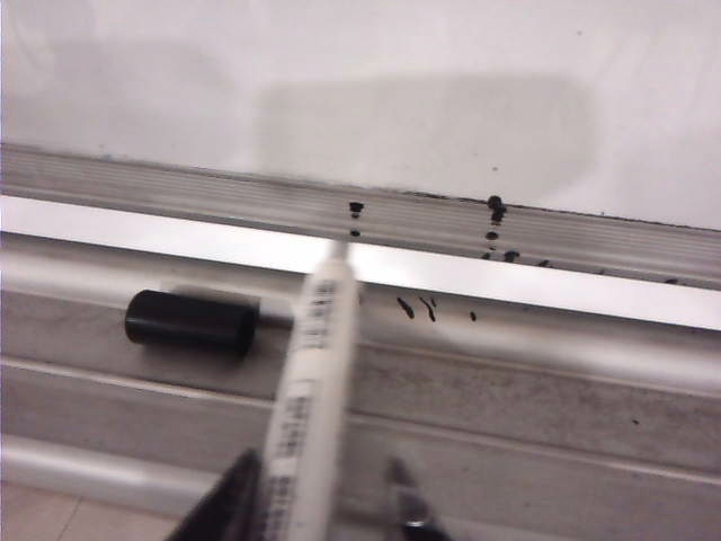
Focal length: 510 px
<question>Counting pixel columns from the left edge, does the black cap near <189, 324> come after the middle column?
Options: no | yes</question>
<answer>no</answer>
<question>To move the whiteboard tray near <541, 372> away from the middle of the image, do I slide it left or right?
Options: right | left</question>
<answer>right</answer>
